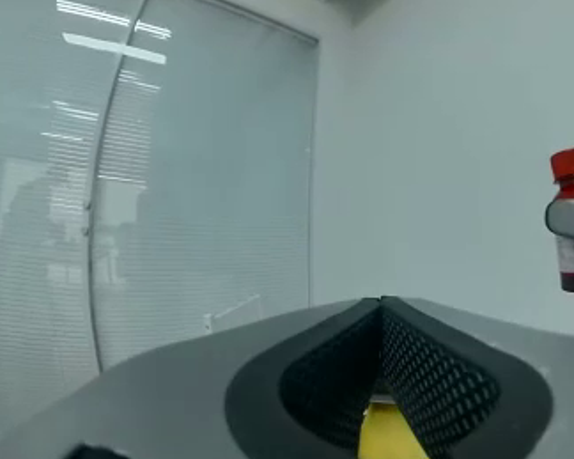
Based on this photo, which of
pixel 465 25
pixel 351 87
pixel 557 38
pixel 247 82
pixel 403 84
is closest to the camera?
pixel 557 38

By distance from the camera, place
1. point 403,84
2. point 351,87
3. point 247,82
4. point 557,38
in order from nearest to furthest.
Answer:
point 557,38 < point 403,84 < point 247,82 < point 351,87

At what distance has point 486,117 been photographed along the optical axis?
2.623 feet

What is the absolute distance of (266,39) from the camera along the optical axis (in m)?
1.425

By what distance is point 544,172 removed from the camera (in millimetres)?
618

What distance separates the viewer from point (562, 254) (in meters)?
0.131

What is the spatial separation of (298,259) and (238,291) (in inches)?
14.70

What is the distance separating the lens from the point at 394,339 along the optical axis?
0.098 m

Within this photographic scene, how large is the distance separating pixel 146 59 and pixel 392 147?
137.4 centimetres

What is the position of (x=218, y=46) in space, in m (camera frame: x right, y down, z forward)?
(-0.449, -0.977, 1.331)

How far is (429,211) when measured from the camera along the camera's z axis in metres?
1.097

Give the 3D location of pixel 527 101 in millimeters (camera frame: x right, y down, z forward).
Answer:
(865, -444, 634)

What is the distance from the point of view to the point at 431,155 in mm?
1070

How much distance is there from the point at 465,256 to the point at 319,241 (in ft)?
2.795

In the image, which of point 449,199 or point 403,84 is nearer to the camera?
point 449,199

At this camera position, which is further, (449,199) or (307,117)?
(307,117)

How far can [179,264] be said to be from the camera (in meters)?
1.351

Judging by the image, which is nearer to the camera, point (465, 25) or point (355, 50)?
point (465, 25)

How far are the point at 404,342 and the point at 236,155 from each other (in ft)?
4.719

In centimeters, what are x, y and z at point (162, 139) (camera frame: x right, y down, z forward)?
(-62.3, -40.2, 128.0)

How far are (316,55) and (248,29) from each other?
481 millimetres

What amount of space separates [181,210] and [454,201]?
125.5 centimetres

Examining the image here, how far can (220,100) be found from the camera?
137.0cm
